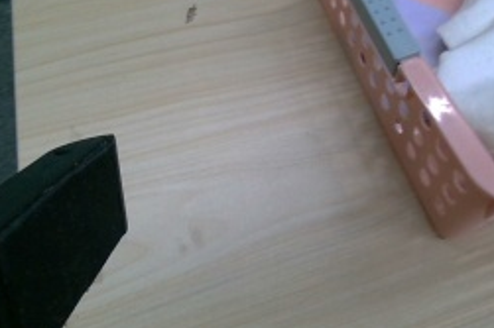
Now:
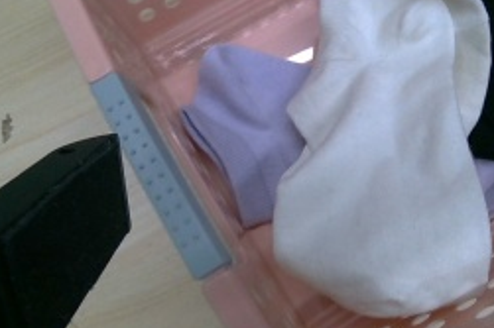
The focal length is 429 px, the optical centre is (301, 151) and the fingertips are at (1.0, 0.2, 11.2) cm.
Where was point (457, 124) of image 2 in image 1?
out of view
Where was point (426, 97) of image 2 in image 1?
out of view
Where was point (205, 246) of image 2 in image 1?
[406, 37]
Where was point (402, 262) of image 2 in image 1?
out of view
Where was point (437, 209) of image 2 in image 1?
out of view
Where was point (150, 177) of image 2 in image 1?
out of view
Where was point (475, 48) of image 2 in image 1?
out of view
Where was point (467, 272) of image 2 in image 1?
out of view
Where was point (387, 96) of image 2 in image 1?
out of view
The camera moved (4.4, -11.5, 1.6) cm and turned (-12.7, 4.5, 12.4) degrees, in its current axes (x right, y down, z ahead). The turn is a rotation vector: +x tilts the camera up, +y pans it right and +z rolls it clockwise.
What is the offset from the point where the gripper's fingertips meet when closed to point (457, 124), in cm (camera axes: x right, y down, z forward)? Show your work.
In image 1: out of view, so can't triangulate
Estimated depth ≈ 17.1 cm
Right of the camera = (x - centre x) · depth / focal length = (457 - 301) · 17.1 / 429 = 6.2 cm
Down from the camera = (y - centre y) · depth / focal length = (124 - 151) · 17.1 / 429 = -1.1 cm
Offset = (right, down, depth) - fingertips = (6.2, -1.1, 17.1) - (1.0, 0.2, 11.2) = (5.2, -1.3, 5.9) cm
Is that point where the fingertips would close? no
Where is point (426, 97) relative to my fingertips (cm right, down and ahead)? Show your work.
In image 1: out of view, so can't triangulate
Estimated depth ≈ 18.6 cm
Right of the camera = (x - centre x) · depth / focal length = (426 - 301) · 18.6 / 429 = 5.4 cm
Down from the camera = (y - centre y) · depth / focal length = (97 - 151) · 18.6 / 429 = -2.3 cm
Offset = (right, down, depth) - fingertips = (5.4, -2.3, 18.6) - (1.0, 0.2, 11.2) = (4.4, -2.5, 7.4) cm
Is that point where the fingertips would close? no
